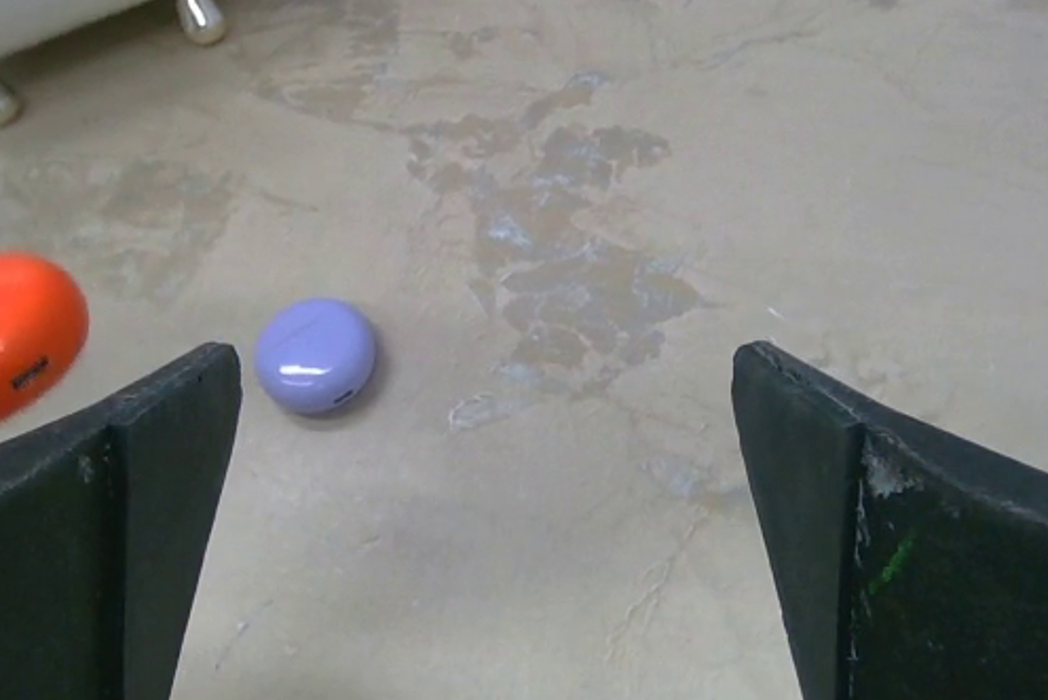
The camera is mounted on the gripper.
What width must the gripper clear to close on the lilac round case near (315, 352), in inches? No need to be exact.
Close to 2 in.

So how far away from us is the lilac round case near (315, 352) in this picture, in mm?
The depth is 334 mm.

